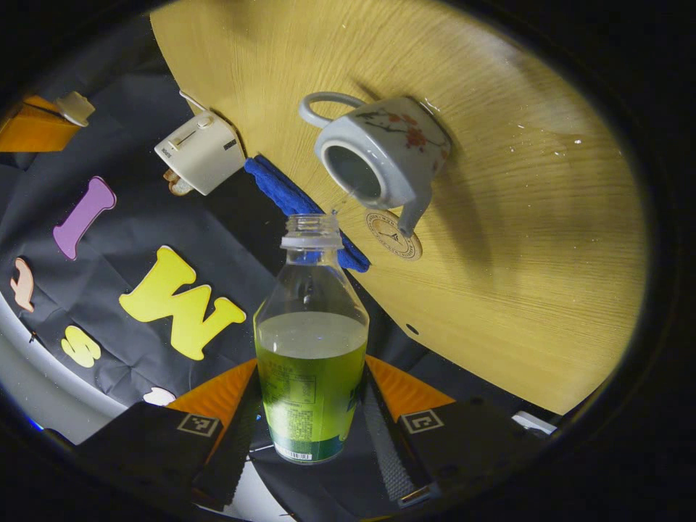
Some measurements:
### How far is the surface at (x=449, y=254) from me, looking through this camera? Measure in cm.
25.7 cm or so.

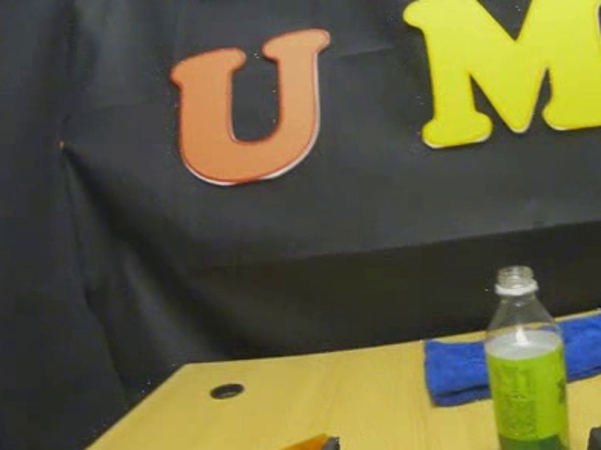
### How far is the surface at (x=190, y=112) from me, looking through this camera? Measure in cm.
81.5 cm or so.

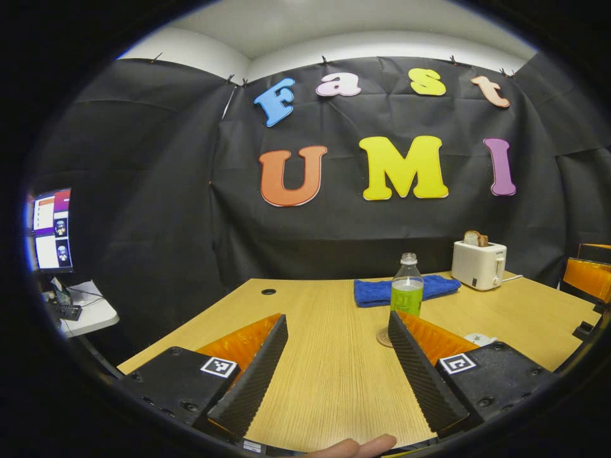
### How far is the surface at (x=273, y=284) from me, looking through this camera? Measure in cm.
71.6 cm or so.

